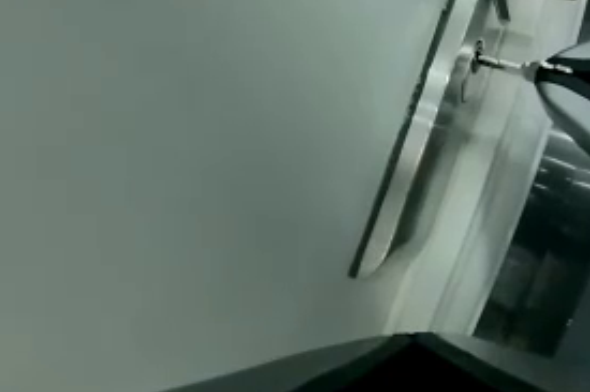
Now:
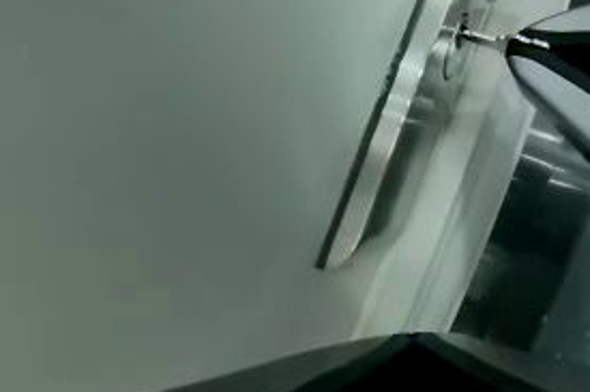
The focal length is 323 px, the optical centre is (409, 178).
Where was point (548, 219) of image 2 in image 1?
[572, 223]
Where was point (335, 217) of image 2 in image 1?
[367, 227]
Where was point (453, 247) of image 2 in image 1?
[476, 253]
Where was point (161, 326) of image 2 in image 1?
[218, 323]
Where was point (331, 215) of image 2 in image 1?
[361, 225]
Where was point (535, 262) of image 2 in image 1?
[560, 266]
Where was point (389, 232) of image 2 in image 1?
[415, 240]
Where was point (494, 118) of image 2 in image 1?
[513, 126]
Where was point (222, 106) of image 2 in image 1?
[270, 138]
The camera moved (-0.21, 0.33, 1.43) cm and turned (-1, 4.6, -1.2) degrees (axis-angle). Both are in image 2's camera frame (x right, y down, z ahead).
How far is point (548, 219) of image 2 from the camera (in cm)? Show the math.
In image 1: (572, 223)
Lens distortion: too large to triangulate
Depth ≈ 55.3 cm
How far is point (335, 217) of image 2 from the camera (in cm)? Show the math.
In image 1: (367, 227)
Lens distortion: small
Corrected for the turn = (367, 227) rotated by (1, -4.6, 1.2) degrees = (339, 221)
Parallax in x = 339 − 335 = 4 px, too small to triangulate
Depth ≈ 13.9 cm
